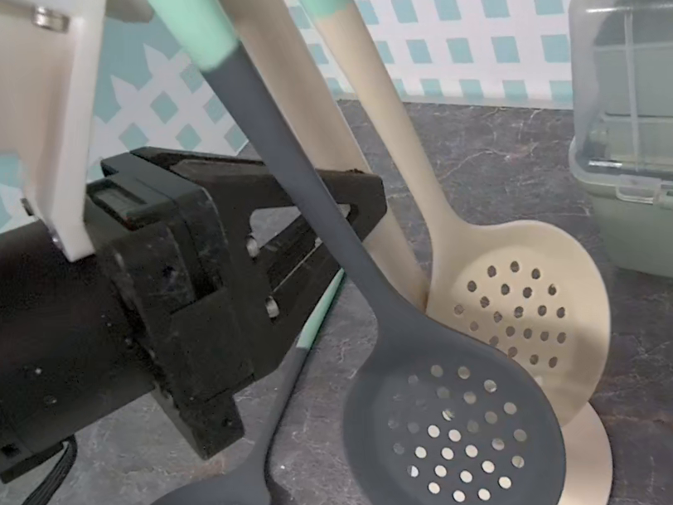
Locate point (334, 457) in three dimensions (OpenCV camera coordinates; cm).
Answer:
(0.1, 15.4, 44.2)

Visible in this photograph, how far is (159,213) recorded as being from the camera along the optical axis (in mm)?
158

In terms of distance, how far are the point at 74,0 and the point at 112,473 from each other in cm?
49.9

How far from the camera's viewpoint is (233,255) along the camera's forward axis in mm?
171

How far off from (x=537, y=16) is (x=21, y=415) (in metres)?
0.569

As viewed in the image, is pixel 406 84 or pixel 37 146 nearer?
pixel 37 146

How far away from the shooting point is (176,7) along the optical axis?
13.9 cm

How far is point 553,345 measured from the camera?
0.880 ft

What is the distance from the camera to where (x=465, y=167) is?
1.932 feet

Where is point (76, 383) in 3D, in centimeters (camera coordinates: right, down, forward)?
(-7.0, 3.5, 16.5)

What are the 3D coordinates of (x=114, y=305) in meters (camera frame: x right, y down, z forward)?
(-0.060, 0.015, 0.167)

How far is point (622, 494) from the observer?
0.317 m

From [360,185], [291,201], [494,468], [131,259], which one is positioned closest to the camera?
[131,259]

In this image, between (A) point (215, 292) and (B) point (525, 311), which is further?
(B) point (525, 311)

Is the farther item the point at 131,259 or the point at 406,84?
the point at 406,84

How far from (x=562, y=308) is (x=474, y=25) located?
0.444 metres

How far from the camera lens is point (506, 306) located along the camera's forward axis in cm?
26.9

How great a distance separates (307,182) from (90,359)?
0.075 meters

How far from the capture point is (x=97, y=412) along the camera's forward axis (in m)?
0.173

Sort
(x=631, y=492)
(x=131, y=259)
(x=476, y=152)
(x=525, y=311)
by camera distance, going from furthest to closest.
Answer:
(x=476, y=152) → (x=631, y=492) → (x=525, y=311) → (x=131, y=259)

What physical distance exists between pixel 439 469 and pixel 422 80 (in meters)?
0.572

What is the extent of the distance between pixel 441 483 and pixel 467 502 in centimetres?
1.5

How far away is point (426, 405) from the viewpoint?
0.239 m
